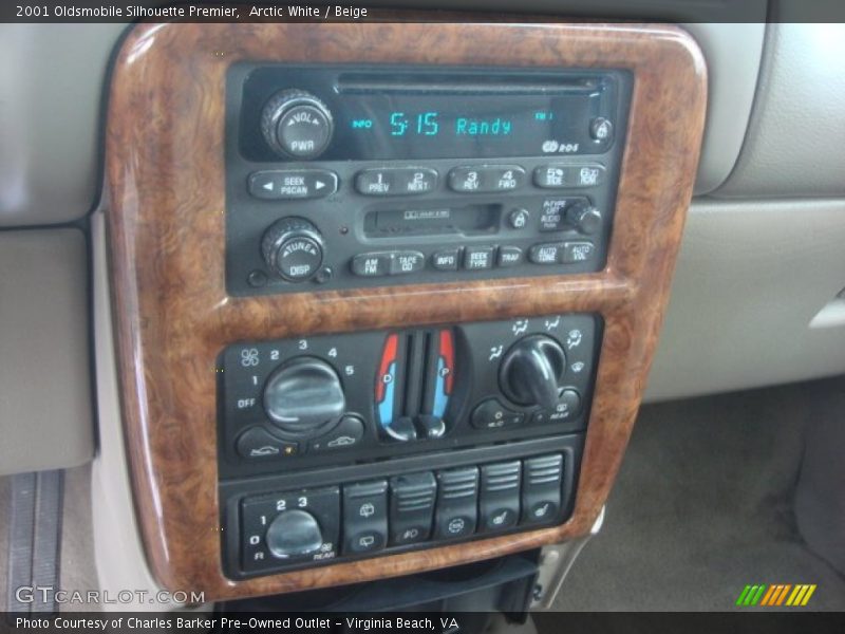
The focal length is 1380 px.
the car dashboard center console at (x=386, y=284) width across:
34 cm
breadth of the wood grain trim panel at (x=207, y=318):
28 cm
the radio lcd display at (x=439, y=114) depth (from camera):
66 cm
camera depth of the car dashboard center console at (x=386, y=284):
69 cm
the radio lcd display at (x=439, y=114) measured length:
18 cm
